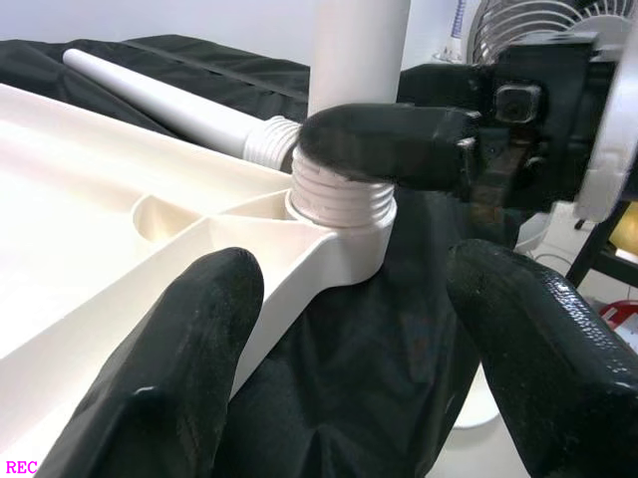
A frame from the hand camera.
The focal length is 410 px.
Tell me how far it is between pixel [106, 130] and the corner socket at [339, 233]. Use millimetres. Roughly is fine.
166

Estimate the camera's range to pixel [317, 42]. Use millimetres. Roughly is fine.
154

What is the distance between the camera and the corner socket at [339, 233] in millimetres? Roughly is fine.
184

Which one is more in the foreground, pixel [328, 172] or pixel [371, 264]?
pixel [328, 172]

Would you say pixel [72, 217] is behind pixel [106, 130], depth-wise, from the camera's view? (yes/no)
No

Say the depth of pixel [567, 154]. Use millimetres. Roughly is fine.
130

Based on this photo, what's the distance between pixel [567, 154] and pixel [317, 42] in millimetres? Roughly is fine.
97

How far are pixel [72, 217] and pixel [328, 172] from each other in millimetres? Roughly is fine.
138

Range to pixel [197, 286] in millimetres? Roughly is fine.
75

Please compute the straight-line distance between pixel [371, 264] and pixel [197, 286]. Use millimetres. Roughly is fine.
134

